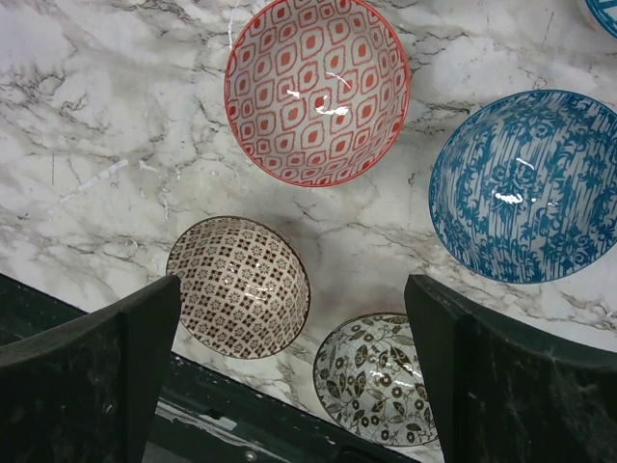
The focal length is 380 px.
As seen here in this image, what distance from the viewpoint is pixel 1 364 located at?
0.065m

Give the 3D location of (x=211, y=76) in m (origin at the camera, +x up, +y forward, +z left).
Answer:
(0.126, 0.304, 0.079)

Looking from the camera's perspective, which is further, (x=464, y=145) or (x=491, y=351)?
(x=464, y=145)

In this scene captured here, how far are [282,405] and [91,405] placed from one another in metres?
0.325

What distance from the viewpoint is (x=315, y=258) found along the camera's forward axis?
329 millimetres

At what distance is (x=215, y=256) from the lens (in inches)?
11.31

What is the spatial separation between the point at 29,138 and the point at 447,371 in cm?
41.2

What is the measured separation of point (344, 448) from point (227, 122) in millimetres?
329

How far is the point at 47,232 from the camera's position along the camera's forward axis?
379mm

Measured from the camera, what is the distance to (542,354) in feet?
0.224

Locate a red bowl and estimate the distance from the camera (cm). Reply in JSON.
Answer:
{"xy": [316, 91], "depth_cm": 28.2}

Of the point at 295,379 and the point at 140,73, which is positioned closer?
the point at 140,73

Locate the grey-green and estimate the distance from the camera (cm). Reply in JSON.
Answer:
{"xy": [378, 379], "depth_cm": 33.3}

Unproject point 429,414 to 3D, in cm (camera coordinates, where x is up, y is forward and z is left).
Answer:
(-14.5, 30.3, -9.6)

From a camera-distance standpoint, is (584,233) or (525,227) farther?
(525,227)

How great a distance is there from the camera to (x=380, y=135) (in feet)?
0.825

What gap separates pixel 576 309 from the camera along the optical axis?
11.70 inches

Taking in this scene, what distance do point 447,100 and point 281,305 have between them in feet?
0.644

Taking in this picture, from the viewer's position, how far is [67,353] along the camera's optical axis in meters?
0.077
